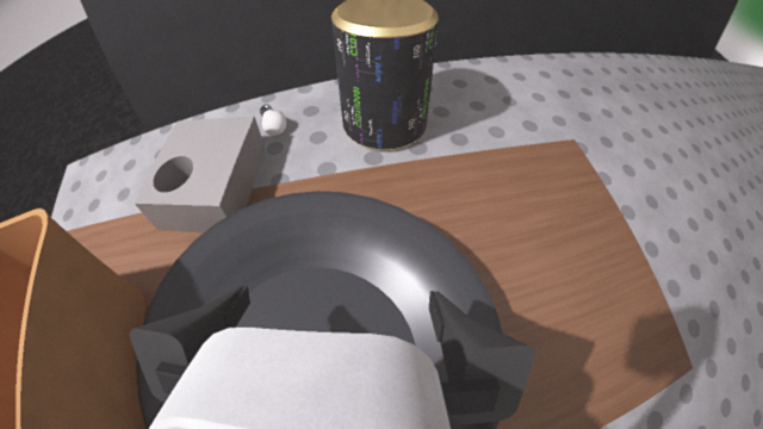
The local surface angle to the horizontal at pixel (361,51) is 90 deg.
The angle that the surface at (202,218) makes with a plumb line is 0 deg.
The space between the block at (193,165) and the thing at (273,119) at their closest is 11 millimetres.
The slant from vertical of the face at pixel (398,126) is 0 deg.
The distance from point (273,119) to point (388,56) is 122 millimetres.
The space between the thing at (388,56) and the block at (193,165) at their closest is 69 millimetres.
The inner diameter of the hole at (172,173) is 35 millimetres.
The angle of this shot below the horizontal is 56 deg.
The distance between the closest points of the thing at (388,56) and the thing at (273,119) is 49 millimetres.
